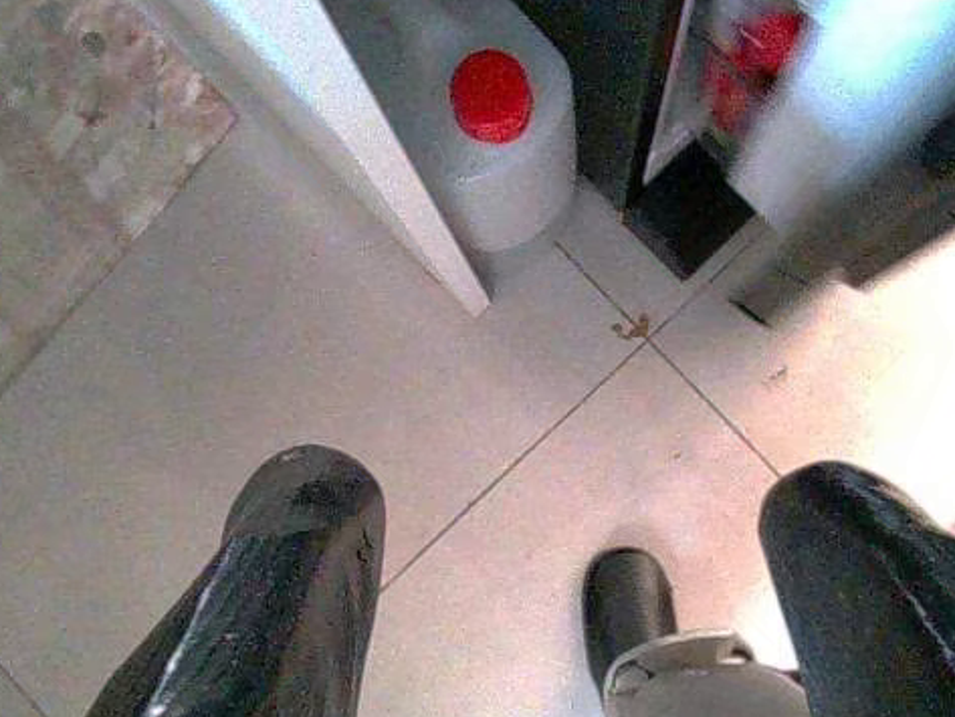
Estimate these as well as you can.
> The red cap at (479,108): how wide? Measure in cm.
Just about 4.3 cm.
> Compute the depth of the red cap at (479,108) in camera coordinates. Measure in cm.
About 44.5 cm.
